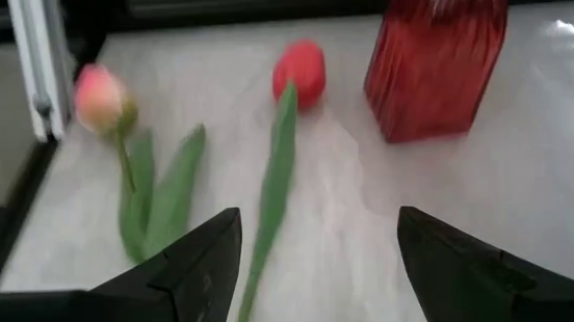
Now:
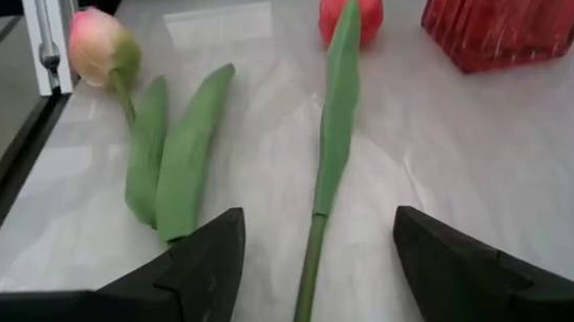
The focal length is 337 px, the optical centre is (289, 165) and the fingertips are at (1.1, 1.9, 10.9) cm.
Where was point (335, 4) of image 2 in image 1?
[282, 79]
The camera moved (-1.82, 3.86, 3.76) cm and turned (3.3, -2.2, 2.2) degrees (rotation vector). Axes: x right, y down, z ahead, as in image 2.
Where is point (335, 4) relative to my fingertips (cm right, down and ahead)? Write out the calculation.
In image 1: (282, 79)
Lens distortion: small
With the camera's turn undone = (282, 79) rotated by (-3.3, 2.2, -2.2) degrees = (292, 99)
Parallax in y = 99 − 4 = 95 px
Pixels from centre = 99 − 165 = -66 px
Depth = (focal length × move down − pixels from centre × move ahead) / parallax = (337 × 3.86 − (-66) × 3.76) / 95 = (1300.82 − (-248.16)) / 95 = 1548.98 / 95 = 16.3 cm
Right of the camera = (x − centre x) × depth / focal length = (335 − 289) × 16.3 / 337 = 2.2 cm
Down from the camera = (y − centre y) × depth / focal length = (4 − 165) × 16.3 / 337 = -7.8 cm
Offset = (right, down, depth) − fingertips = (2.2, -7.8, 16.3) − (1.1, 1.9, 10.9) = (1.1, -9.7, 5.4) cm
Between the fingers? no
